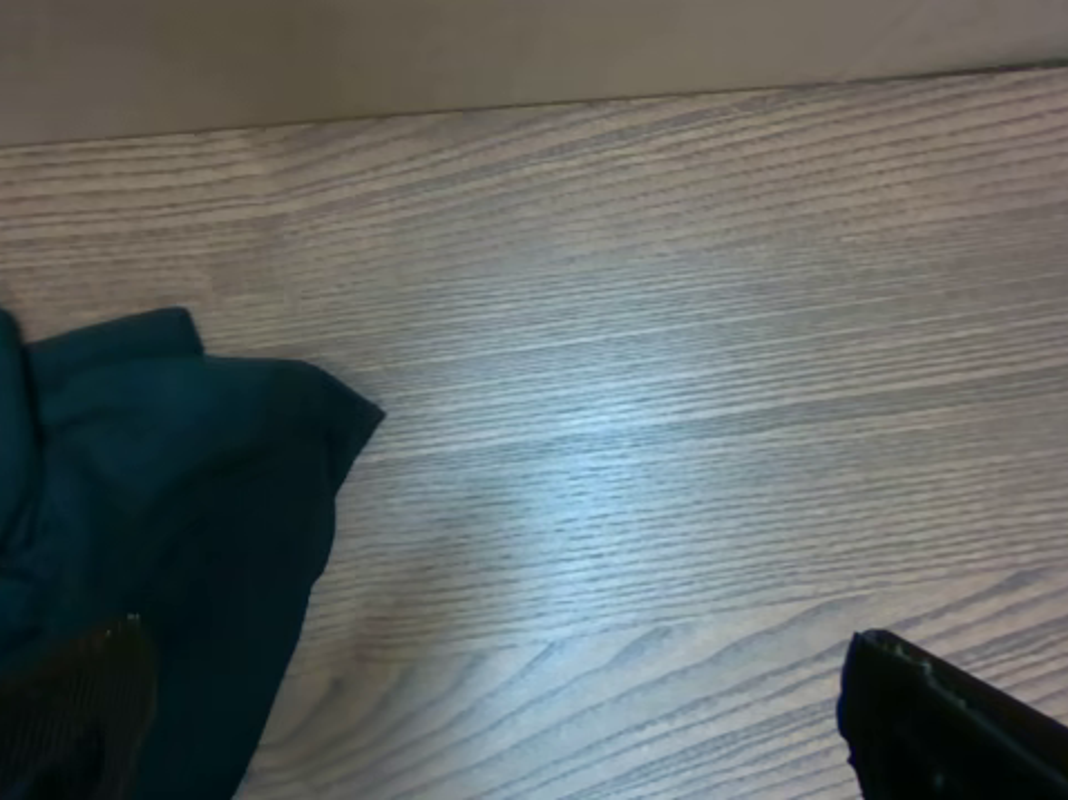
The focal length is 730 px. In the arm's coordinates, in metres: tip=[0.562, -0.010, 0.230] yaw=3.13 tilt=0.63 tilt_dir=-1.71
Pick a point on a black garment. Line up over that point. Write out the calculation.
Black garment: pixel (63, 483)
Where the gripper would land: (445, 560)
Error right in the picture ≈ -0.160 m
Error up in the picture ≈ 0.030 m
Picture right, in the arm's axes = (cos(yaw), sin(yaw)) = (cos(3.13), sin(3.13)) = (-1.000, 0.012)
Picture up, in the arm's axes = (-sin(yaw), cos(yaw)) = (-0.012, -1.000)
Move = error right · picture right + error up · picture up = -0.160 · (-1.000, 0.012) + 0.030 · (-0.012, -1.000) = (0.160, -0.032) m
Target = tip + move = (0.562, -0.010) + (0.160, -0.032) = (0.722, -0.042) m
Length of the move = √(0.160² + (-0.032)²) = 0.163 m
Lined up before the move (within 0.02 m)? 0.163 ≥ 0.02, so no
